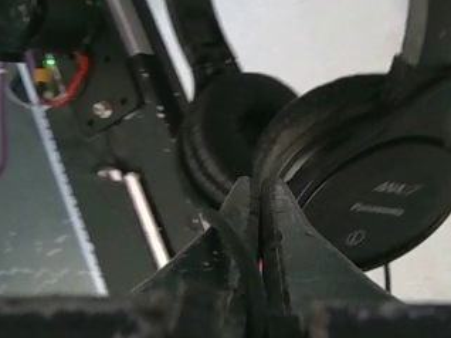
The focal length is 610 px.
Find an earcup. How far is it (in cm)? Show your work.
Pixel: (243, 98)
Endpoints: (193, 183), (260, 74)
Size in the image = √((260 - 193)² + (183 - 74)²) = 128 px
Actual size ≈ 6.0 cm
Distance from the camera = focal length · actual size / size in the image = 610 · 6.0 / 128 = 28.6 cm
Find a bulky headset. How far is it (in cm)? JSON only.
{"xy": [360, 144], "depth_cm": 18.3}
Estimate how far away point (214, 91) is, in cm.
27.6
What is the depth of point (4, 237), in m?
0.581
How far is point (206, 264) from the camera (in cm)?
8.9
